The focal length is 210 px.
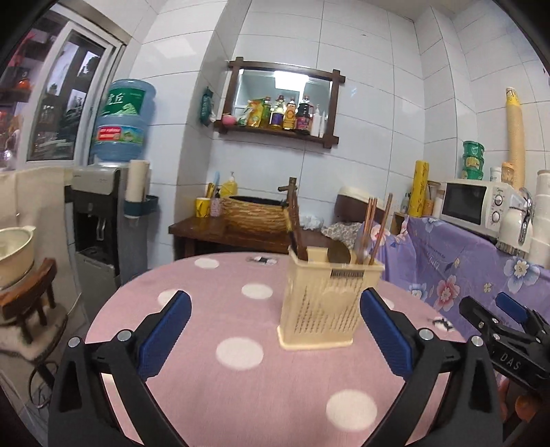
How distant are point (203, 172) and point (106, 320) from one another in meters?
1.098

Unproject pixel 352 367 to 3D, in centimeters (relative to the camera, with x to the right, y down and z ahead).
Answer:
(12.3, 21.7, 26.7)

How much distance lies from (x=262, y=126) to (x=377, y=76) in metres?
0.970

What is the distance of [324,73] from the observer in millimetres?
1081

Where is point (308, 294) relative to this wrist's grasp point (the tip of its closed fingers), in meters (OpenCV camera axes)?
(0.046, 0.053, 0.148)

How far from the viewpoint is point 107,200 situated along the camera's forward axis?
63.9cm

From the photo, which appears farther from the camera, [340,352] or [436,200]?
[436,200]

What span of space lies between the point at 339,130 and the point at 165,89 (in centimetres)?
106.9

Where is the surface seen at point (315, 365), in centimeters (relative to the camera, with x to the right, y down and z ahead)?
(6.1, 20.6, 27.2)

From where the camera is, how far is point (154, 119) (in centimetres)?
83.3

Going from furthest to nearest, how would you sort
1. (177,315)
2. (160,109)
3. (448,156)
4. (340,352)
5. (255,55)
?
1. (255,55)
2. (448,156)
3. (160,109)
4. (340,352)
5. (177,315)

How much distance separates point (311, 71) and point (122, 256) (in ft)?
4.978

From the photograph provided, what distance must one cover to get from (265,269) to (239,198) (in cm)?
64.8

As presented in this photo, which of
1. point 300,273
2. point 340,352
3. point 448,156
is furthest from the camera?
point 448,156

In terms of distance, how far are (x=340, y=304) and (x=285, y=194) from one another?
42.45 inches

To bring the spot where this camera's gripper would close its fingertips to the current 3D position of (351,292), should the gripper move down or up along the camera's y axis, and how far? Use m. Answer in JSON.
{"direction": "down", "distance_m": 0.057}

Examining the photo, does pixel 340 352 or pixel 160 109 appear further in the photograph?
pixel 160 109

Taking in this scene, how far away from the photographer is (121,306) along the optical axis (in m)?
0.303

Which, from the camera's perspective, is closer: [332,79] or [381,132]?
[332,79]

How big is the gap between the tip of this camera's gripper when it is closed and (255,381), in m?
0.197

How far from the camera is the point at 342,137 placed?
4.025ft

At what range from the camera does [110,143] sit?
63.5cm

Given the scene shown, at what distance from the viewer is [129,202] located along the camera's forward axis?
70.4 centimetres

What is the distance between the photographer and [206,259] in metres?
0.610

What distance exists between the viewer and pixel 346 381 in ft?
0.778

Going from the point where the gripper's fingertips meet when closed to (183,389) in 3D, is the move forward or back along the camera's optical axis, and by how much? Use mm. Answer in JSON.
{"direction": "forward", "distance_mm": 58}

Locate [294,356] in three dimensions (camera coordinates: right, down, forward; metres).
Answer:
(0.029, 0.198, 0.289)
